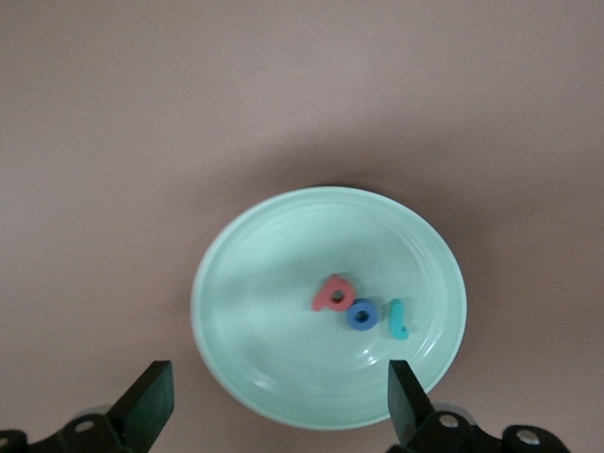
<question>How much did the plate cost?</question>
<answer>I can't tell its price from a photo.</answer>
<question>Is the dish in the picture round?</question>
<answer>Yes, it's round.</answer>
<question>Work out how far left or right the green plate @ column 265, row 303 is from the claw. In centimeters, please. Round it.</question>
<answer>2 cm left.</answer>
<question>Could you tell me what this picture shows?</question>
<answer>A pale mint-green plate holding three small red, blue and turquoise pieces sits on a plain brownish surface, with two dark gripper fingers at the bottom edge.</answer>
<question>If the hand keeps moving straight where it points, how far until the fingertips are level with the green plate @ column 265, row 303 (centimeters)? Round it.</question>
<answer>12 cm.</answer>
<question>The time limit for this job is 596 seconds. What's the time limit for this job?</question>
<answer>596 seconds.</answer>
